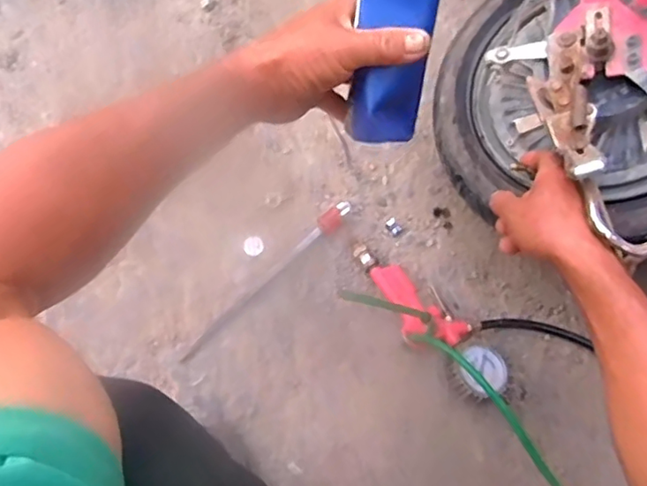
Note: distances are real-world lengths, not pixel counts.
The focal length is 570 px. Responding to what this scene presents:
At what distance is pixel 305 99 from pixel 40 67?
0.547 m

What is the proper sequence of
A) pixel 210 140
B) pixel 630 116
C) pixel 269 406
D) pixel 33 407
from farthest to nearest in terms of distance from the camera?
pixel 269 406
pixel 630 116
pixel 210 140
pixel 33 407

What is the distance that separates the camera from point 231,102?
390 millimetres

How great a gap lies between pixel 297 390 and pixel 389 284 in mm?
168

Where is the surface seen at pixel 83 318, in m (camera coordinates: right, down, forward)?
(-0.292, 0.092, 0.705)

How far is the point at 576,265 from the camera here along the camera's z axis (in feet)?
1.579

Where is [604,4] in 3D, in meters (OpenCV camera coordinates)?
(0.282, -0.239, 0.569)

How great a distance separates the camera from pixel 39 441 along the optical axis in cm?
19.9

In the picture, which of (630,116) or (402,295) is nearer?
(630,116)

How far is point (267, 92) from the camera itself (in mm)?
401

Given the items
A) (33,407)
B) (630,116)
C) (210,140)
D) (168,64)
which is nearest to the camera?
(33,407)

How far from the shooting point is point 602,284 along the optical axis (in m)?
0.463

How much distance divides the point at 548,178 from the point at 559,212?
4.0 cm

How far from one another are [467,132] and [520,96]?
6.8 cm

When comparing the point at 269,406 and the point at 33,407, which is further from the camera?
the point at 269,406

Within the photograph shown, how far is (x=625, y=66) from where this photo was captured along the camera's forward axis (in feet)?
1.778

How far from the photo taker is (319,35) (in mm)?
402

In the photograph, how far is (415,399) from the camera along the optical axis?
2.208 ft

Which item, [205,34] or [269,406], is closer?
[269,406]

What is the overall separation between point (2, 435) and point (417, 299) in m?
0.550

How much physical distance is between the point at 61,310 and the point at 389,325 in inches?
15.63

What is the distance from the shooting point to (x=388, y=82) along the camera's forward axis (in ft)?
1.437

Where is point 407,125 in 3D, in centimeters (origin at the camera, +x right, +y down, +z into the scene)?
(6.7, -9.3, 45.4)
